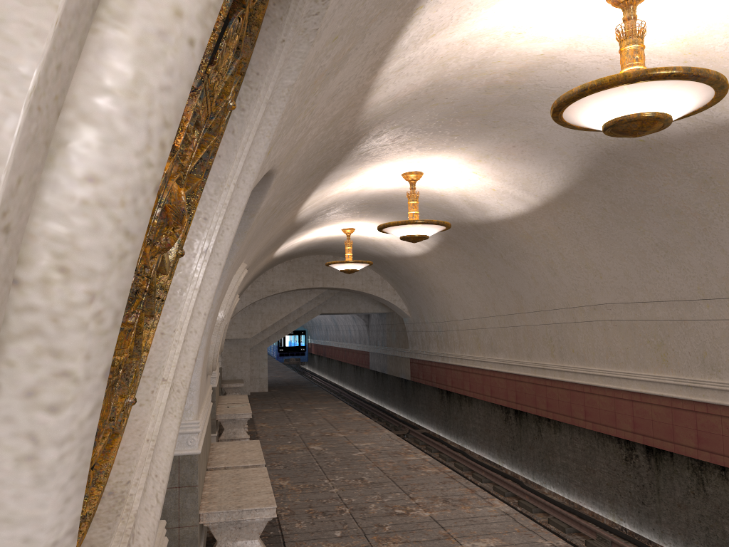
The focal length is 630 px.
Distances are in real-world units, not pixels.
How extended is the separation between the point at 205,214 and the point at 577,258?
836 centimetres

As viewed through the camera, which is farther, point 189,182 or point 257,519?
point 257,519

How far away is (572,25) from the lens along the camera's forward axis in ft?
14.6

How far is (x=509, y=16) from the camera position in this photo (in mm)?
4087

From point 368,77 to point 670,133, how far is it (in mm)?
3405

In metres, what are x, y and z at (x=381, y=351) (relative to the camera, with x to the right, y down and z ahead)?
(0.60, 2.81, 22.76)

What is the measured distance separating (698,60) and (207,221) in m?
4.73

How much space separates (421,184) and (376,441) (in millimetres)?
4413

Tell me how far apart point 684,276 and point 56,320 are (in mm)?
7861

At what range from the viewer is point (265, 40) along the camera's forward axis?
1.11 metres

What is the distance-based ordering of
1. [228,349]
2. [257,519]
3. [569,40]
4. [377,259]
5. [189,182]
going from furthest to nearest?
[228,349] → [377,259] → [257,519] → [569,40] → [189,182]

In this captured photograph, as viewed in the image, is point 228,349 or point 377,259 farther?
point 228,349

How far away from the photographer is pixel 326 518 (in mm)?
6398

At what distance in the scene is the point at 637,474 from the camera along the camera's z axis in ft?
28.3

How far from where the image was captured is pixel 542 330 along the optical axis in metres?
10.8

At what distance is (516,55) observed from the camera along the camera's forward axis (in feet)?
16.1

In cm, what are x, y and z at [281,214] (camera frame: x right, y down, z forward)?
(-93, -66, 707)

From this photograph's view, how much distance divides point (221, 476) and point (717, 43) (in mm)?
5600

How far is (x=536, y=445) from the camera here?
11483 millimetres

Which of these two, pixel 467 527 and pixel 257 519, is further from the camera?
pixel 467 527

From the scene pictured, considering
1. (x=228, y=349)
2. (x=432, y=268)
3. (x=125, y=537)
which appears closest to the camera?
(x=125, y=537)

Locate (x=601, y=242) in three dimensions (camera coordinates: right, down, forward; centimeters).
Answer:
(308, -40, 821)

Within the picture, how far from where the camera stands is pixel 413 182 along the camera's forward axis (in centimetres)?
862
